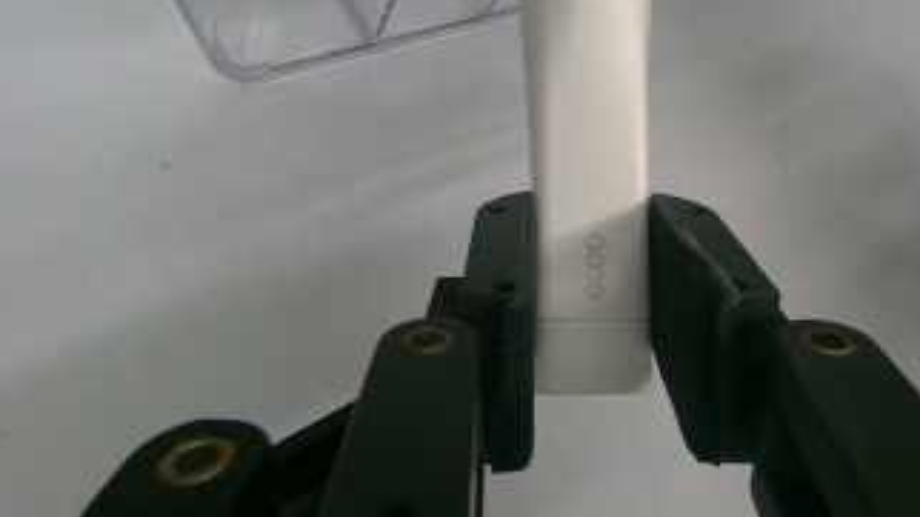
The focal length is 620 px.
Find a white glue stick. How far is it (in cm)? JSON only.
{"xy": [592, 115], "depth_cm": 10.1}
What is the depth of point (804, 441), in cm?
6.4
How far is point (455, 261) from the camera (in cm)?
17.1
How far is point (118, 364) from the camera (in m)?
0.13
